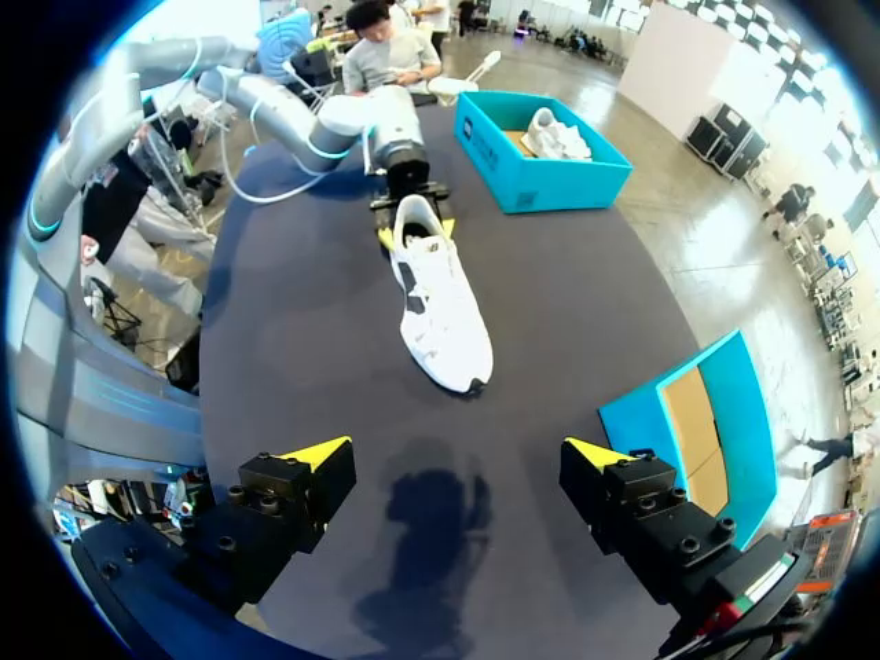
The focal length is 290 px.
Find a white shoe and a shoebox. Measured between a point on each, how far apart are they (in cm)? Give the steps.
White shoe: pixel (444, 333), depth ≈ 35.8 cm
Shoebox: pixel (527, 184), depth ≈ 47.7 cm
Difference across the image ≈ 31.6 cm
Depth difference = 47.7 − 35.8 = 11.9 cm
Straight-line distance = √(difference across the image² + depth difference²) = √(31.6² + 11.9²) = 33.8 cm
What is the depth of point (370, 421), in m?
0.376
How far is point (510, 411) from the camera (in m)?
0.401
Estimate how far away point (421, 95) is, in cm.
110.6
